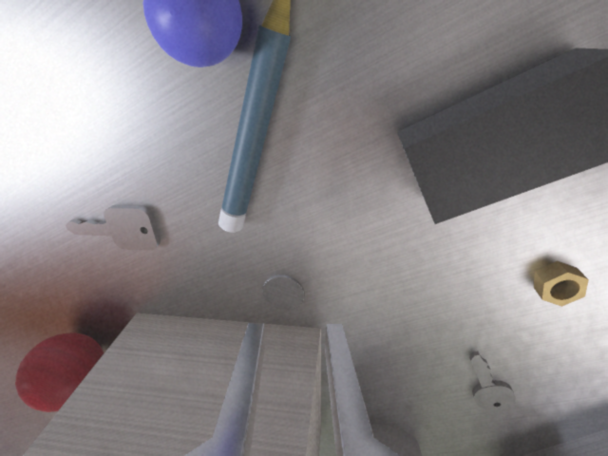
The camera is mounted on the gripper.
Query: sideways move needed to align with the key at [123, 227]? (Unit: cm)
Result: 8.3 centimetres left
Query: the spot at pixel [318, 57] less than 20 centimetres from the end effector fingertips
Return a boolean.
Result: True
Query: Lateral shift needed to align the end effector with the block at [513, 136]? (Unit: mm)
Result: 66 millimetres right
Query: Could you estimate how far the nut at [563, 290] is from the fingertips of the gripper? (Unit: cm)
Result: 12.1 centimetres
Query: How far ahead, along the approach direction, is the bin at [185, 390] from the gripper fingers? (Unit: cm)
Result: 2.4 centimetres
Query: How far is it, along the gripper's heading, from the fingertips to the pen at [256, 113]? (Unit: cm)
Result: 3.2 centimetres
